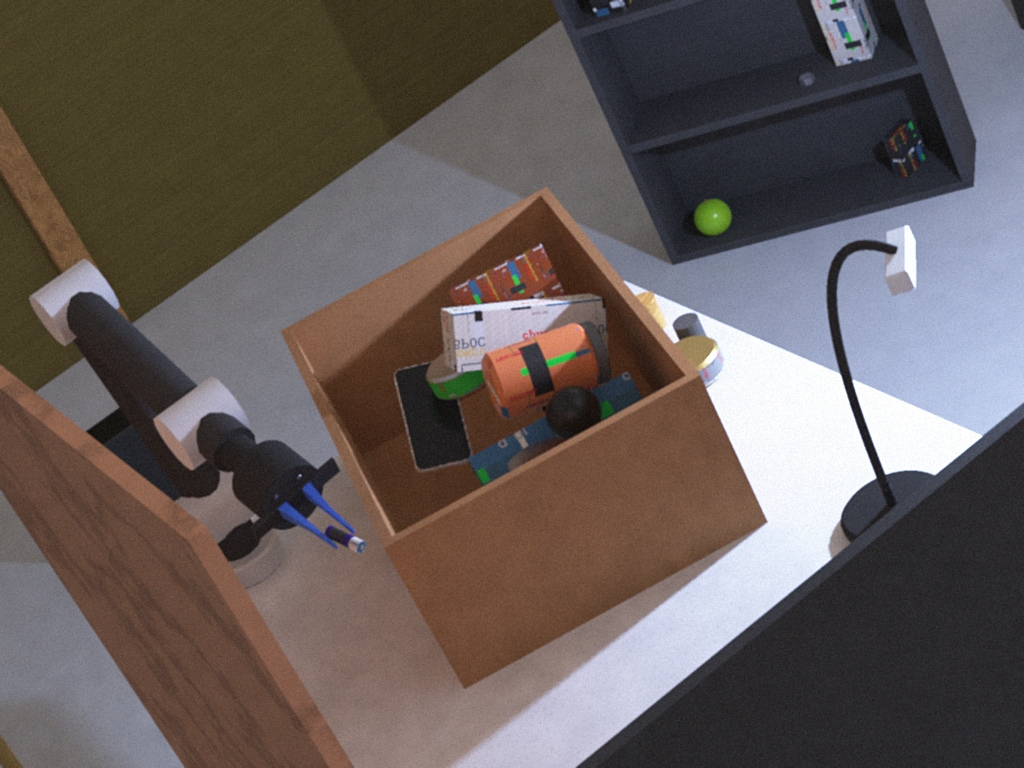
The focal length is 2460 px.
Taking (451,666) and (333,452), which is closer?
(451,666)

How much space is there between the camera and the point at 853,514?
276.3cm

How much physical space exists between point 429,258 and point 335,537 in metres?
0.641

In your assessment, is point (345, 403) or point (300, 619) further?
point (345, 403)

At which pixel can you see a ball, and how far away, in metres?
[572, 411], 2.875 metres

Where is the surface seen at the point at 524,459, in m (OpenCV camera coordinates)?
(0.015, 0.089, 2.912)

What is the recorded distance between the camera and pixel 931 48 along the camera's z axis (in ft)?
15.072

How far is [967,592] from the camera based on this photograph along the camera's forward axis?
264.0cm

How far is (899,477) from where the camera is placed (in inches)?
109.58

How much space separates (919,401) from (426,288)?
4.072ft

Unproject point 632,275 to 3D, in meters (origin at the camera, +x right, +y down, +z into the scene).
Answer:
(0.241, -0.217, 4.931)

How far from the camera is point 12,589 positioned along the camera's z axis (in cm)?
494.1

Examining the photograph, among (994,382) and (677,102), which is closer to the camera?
(994,382)

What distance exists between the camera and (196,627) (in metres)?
2.432

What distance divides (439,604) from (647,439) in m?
0.299

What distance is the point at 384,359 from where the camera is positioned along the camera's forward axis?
328.5cm

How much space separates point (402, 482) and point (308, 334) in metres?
0.231

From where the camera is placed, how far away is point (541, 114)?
5.700 m

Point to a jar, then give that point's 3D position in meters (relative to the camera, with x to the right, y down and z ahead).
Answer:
(544, 367), at (0.039, -0.020, 2.923)
